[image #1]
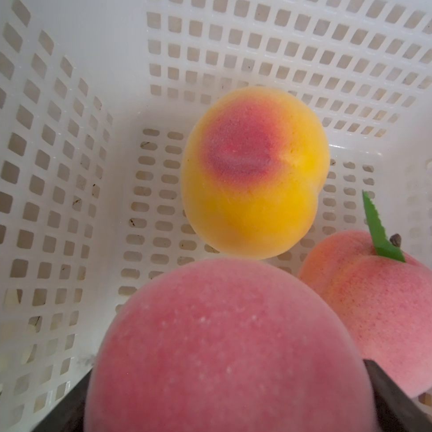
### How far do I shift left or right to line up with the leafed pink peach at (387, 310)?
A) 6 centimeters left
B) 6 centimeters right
B

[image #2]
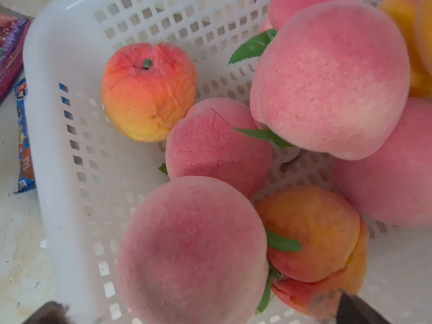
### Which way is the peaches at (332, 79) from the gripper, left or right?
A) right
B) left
A

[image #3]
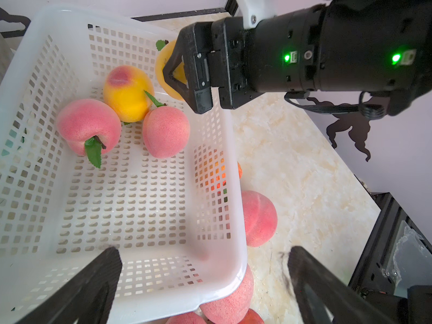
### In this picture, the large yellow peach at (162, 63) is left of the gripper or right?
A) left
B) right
A

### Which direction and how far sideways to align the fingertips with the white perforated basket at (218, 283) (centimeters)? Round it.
2 centimeters right

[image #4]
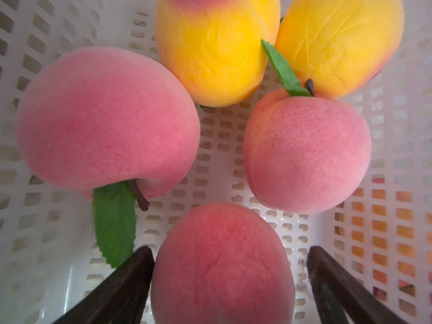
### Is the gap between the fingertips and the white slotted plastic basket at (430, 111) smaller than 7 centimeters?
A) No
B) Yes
A

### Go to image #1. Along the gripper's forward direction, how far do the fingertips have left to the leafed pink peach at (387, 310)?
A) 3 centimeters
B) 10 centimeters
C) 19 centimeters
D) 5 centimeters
A

